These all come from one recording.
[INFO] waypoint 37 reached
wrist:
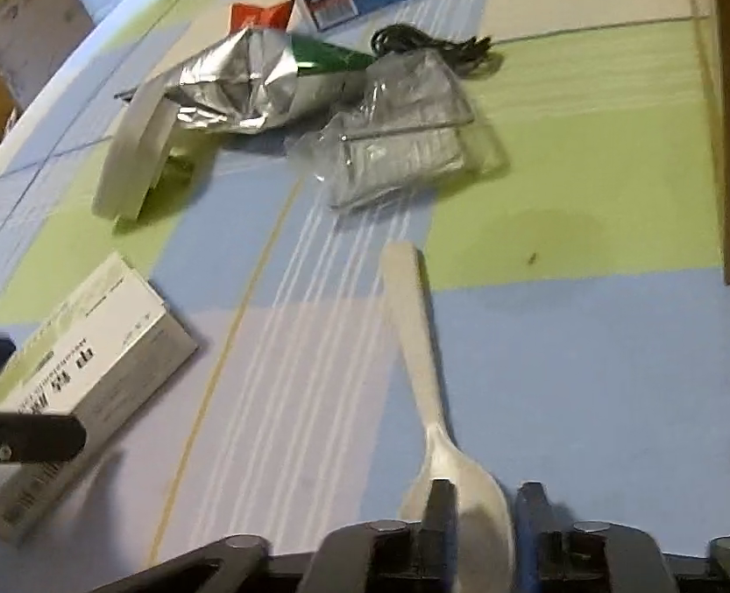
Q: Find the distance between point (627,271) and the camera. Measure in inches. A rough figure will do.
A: 8 inches.
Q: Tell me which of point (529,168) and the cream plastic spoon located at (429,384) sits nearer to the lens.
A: The cream plastic spoon located at (429,384).
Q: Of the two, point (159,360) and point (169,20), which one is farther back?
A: Point (169,20).
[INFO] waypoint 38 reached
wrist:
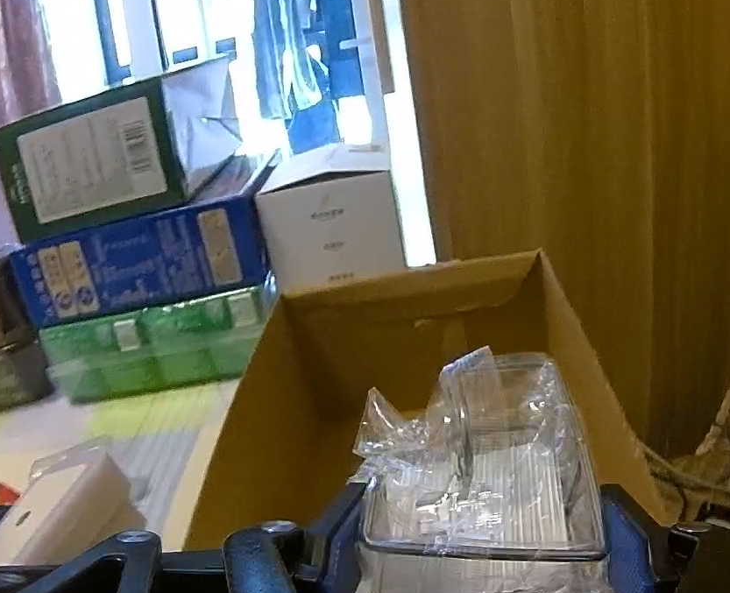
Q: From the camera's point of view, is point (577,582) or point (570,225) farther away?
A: Point (570,225).
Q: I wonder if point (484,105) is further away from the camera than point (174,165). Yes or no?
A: Yes.
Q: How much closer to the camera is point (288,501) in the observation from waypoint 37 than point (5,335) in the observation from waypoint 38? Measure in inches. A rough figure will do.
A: 18 inches.
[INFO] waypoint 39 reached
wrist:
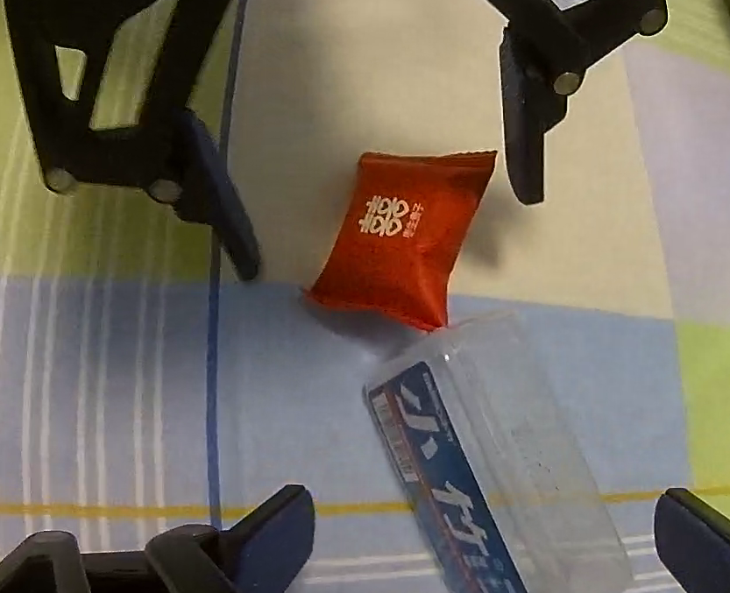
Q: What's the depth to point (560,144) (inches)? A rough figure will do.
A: 9 inches.
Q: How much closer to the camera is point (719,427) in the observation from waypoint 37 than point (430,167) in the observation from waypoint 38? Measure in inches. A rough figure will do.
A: 24 inches.
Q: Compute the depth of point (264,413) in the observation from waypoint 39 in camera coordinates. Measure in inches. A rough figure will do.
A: 7 inches.
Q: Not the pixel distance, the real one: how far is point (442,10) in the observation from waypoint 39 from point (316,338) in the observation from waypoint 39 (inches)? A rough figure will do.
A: 5 inches.
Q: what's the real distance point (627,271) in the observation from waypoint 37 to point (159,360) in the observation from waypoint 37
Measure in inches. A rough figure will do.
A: 7 inches.
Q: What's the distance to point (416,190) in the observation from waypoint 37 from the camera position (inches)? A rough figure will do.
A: 10 inches.
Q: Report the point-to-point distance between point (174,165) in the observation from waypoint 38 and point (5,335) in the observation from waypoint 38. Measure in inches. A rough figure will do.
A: 11 inches.
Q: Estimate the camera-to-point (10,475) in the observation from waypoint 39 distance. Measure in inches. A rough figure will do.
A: 6 inches.
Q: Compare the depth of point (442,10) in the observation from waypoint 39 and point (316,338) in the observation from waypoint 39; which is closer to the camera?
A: Point (316,338) in the observation from waypoint 39.
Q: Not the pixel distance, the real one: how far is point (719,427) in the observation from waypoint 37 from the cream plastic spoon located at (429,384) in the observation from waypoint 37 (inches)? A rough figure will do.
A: 3 inches.
